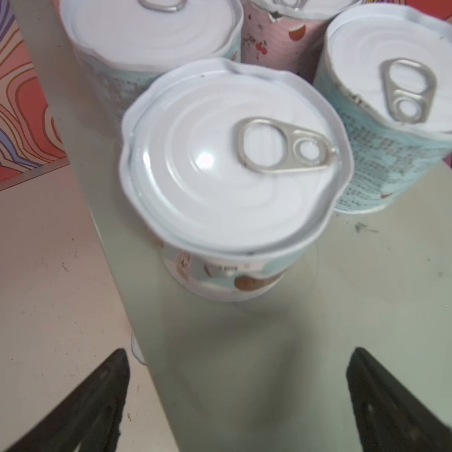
- the pale blue-labelled tin located at (x=396, y=151) left or right of hand: right
- the can located at (x=235, y=164) distance from lens (cm): 8.1
- fingertips to the pale blue-labelled tin located at (x=396, y=151) along approach axis (cm): 4.1
- TCP aim correction toward the can located at (x=235, y=164) (cm; use signs: + is right and up): (+0.1, +6.7)
- in-hand camera vertical offset from the gripper's centerline to the pale blue-labelled tin located at (x=396, y=151) (cm; positive means up): +6.6
